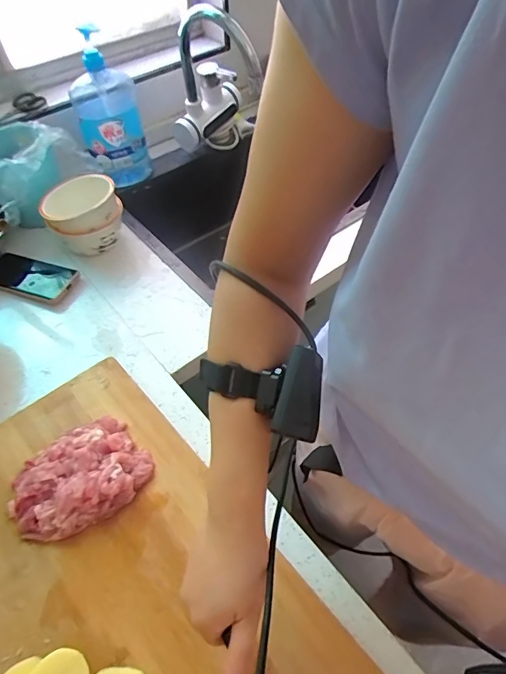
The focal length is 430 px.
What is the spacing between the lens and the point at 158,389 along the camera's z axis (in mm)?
612

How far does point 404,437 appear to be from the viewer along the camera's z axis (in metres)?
0.263

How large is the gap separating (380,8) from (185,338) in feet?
1.752

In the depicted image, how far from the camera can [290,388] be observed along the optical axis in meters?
0.330

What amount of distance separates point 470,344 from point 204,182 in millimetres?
874

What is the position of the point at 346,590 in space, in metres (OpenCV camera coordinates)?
(0.100, 0.273, 0.460)

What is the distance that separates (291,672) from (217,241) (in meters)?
0.910

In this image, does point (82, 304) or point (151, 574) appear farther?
point (82, 304)

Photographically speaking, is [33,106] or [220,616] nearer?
[220,616]

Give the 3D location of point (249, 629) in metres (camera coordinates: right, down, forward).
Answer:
(-0.002, 0.219, 0.317)

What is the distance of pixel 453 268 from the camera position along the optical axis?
7.75 inches

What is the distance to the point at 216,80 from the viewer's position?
877mm

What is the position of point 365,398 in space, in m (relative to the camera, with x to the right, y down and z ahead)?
(0.071, 0.039, 0.274)

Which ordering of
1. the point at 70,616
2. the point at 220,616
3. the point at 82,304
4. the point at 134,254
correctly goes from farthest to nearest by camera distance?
the point at 134,254, the point at 82,304, the point at 70,616, the point at 220,616

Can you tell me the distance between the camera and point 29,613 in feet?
1.389

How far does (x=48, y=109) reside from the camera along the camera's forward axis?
2.555 feet

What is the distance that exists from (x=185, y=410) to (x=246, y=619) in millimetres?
311

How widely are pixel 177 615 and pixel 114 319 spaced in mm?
429

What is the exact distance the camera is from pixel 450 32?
0.168 meters

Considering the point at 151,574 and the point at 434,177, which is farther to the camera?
the point at 151,574

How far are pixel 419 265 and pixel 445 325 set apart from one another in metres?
0.033

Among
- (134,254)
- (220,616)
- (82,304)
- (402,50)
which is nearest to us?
(402,50)

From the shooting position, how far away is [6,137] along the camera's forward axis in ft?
2.423
